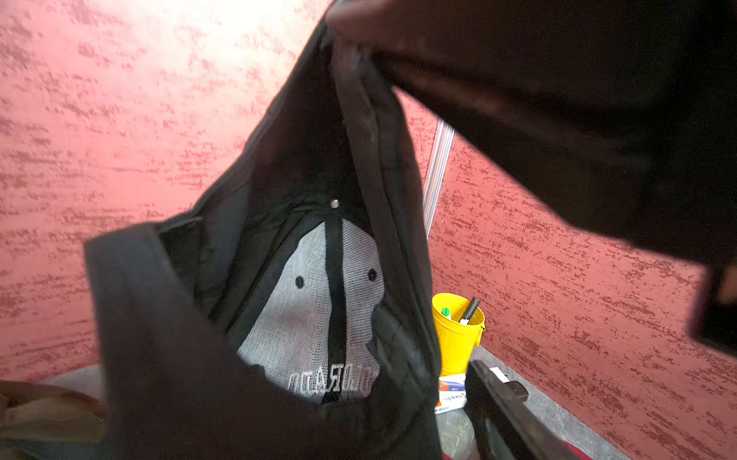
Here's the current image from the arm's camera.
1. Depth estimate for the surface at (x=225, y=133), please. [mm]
391mm
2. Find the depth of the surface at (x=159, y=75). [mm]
328mm
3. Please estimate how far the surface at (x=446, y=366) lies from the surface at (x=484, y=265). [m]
0.262m
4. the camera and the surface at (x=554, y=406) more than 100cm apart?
no
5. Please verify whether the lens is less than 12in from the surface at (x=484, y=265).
no
